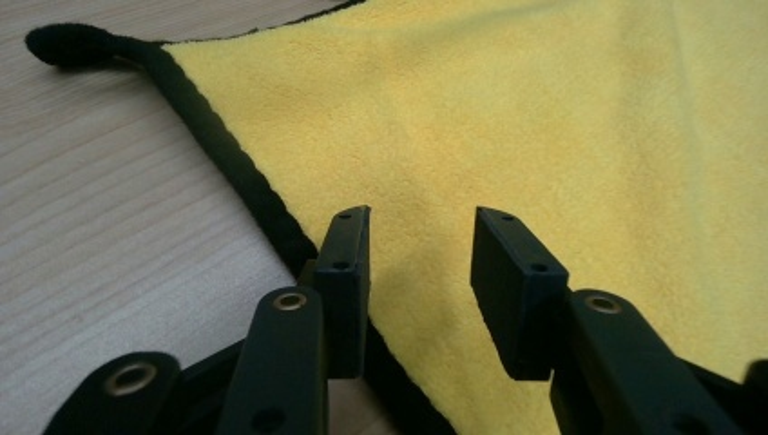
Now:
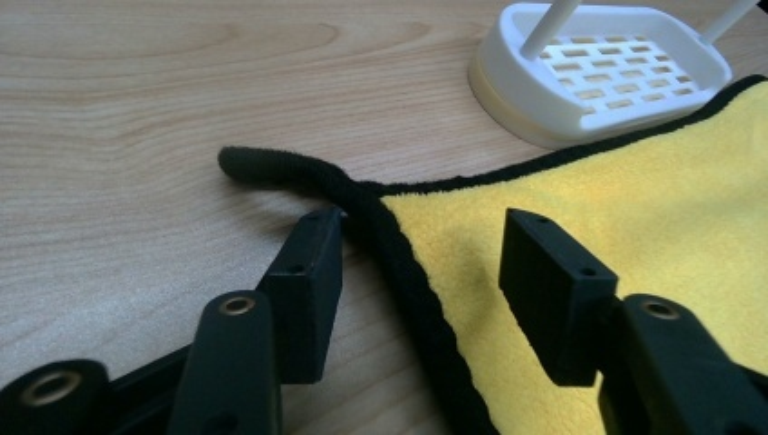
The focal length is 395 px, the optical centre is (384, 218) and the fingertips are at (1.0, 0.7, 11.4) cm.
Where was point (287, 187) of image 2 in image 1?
[104, 66]
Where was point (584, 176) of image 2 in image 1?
[375, 11]
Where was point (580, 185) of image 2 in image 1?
[372, 19]
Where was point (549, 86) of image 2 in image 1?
out of view
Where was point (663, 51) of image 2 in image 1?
out of view
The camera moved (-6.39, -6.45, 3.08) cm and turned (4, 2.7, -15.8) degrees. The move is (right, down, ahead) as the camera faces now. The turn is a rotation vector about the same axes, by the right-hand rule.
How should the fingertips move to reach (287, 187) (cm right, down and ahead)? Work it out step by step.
Same point in image 1: (104, 66)
Lens distortion: small
Corrected for the turn = (104, 66) rotated by (-4, -2.7, 15.8) degrees = (134, 20)
Disparity in y = 20 - 187 = -167 px
Pixels from centre = 20 - 218 = -198 px
Depth = (focal length · move down - pixels from centre · move ahead) / disparity = (395 · (-6.45) - (-198) · 3.08) / (-167) = (-2547.75 - (-609.84)) / (-167) = -1937.91 / (-167) = 11.6 cm
Right of the camera = (x - centre x) · depth / focal length = (287 - 384) · 11.6 / 395 = -2.8 cm
Down from the camera = (y - centre y) · depth / focal length = (187 - 218) · 11.6 / 395 = -0.9 cm
Offset = (right, down, depth) - fingertips = (-2.8, -0.9, 11.6) - (1.0, 0.7, 11.4) = (-3.8, -1.6, 0.2) cm
Between the fingers? maybe
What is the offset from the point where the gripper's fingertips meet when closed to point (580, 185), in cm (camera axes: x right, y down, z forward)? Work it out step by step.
Same point in image 1: (372, 19)
Lens distortion: small
Corrected for the turn = (372, 19) rotated by (-4, -2.7, 15.8) degrees = (403, 54)
Disparity in x = 403 - 580 = -177 px
Pixels from centre = 403 - 384 = 19 px
Depth = (focal length · move right - pixels from centre · move ahead) / disparity = (395 · (-6.39) - 19 · 3.08) / (-177) = (-2524.05 - 58.52) / (-177) = -2582.57 / (-177) = 14.6 cm
Right of the camera = (x - centre x) · depth / focal length = (580 - 384) · 14.6 / 395 = 7.2 cm
Down from the camera = (y - centre y) · depth / focal length = (185 - 218) · 14.6 / 395 = -1.2 cm
Offset = (right, down, depth) - fingertips = (7.2, -1.2, 14.6) - (1.0, 0.7, 11.4) = (6.2, -1.9, 3.2) cm
Between the fingers? no
